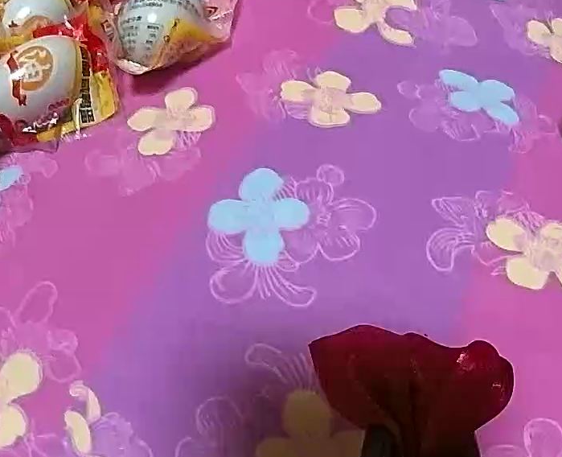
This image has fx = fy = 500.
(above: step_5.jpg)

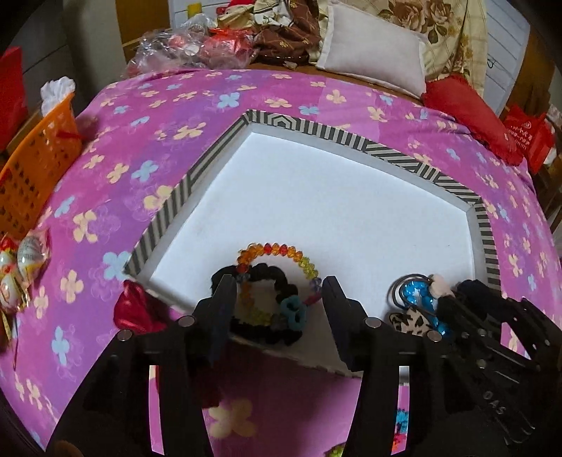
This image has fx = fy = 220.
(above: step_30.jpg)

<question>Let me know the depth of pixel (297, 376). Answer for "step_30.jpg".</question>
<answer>roughly 131 mm</answer>
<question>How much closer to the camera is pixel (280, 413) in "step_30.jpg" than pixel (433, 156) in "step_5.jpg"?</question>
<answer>87 mm</answer>
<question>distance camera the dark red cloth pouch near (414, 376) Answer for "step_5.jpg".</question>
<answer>roughly 108 mm</answer>
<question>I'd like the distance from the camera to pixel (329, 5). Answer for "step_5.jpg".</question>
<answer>roughly 258 mm</answer>
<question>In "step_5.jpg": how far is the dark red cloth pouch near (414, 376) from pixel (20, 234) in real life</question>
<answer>roughly 175 mm</answer>
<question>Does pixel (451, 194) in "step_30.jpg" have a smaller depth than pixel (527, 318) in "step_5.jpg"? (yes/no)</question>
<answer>no</answer>
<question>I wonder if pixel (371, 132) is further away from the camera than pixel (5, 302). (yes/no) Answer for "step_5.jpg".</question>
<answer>yes</answer>
